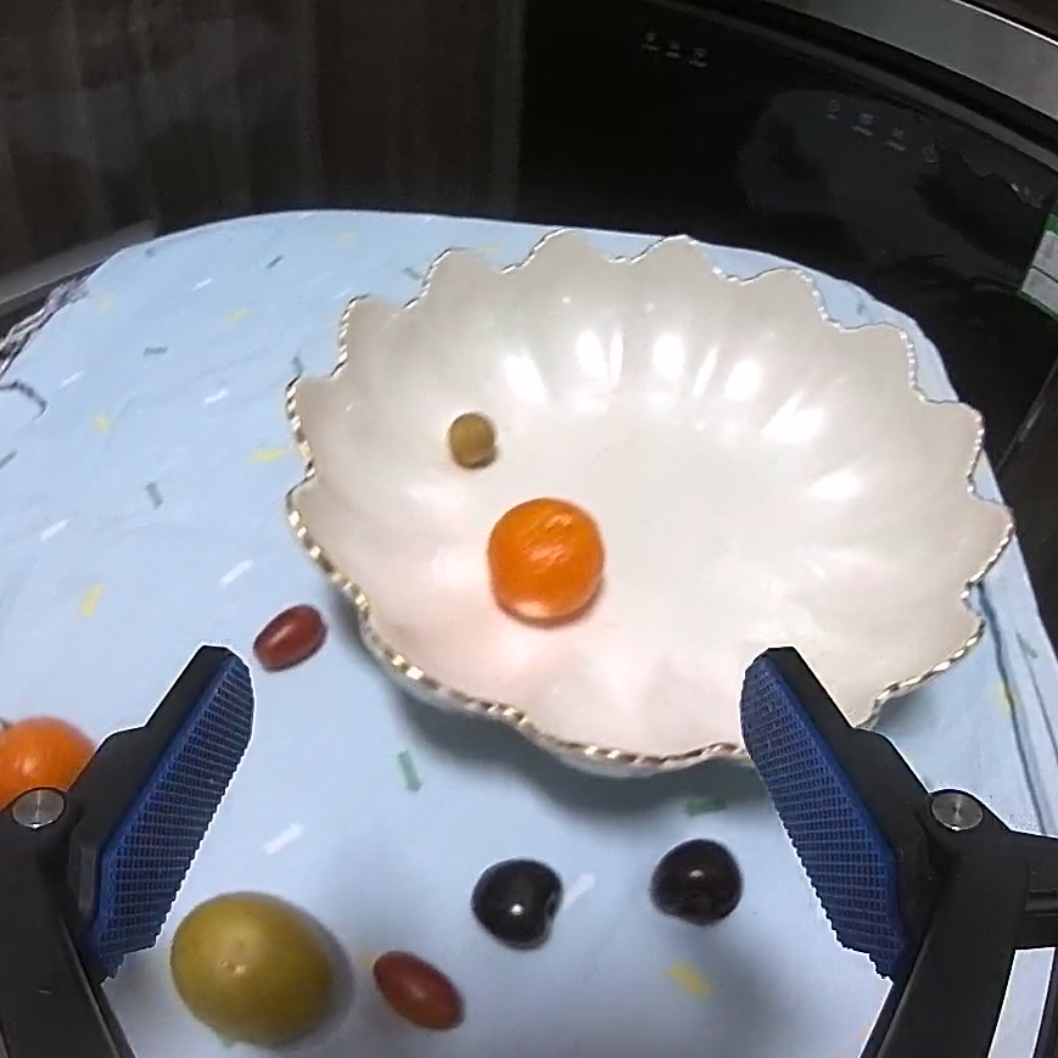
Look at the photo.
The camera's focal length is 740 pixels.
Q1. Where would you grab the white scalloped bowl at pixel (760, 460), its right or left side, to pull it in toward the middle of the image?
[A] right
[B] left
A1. B

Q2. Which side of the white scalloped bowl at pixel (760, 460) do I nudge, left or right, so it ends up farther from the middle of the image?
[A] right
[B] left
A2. B

